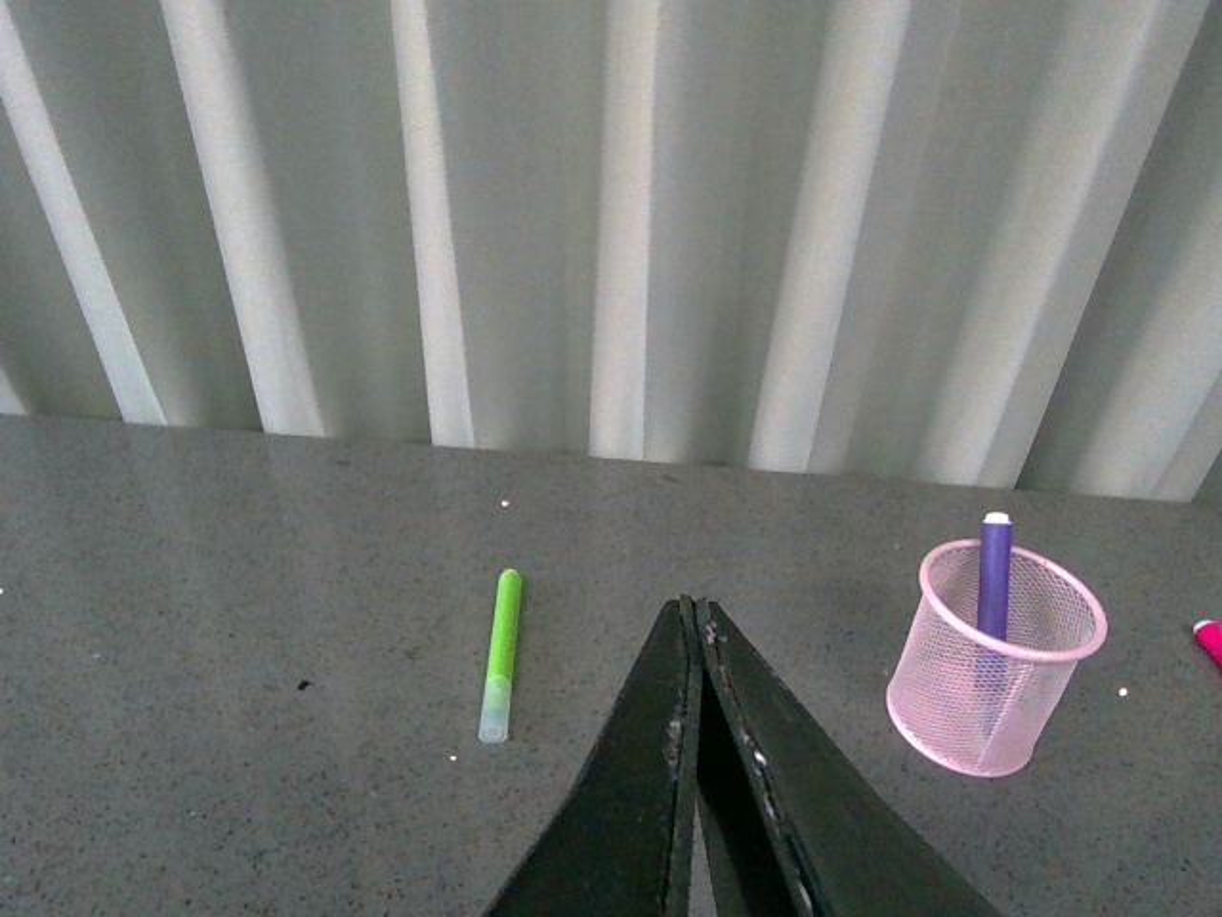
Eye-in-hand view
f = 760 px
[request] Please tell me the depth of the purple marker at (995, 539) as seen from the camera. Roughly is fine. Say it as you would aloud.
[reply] sixteen inches
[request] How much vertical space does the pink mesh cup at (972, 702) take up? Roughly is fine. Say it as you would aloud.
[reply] four inches
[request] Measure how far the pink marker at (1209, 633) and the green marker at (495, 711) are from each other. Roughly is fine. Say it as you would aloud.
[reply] nineteen inches
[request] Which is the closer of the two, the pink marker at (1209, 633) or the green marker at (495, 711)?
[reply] the green marker
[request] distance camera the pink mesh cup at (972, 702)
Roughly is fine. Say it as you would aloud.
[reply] fifteen inches
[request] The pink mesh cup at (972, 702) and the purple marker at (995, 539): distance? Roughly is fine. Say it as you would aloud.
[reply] three inches
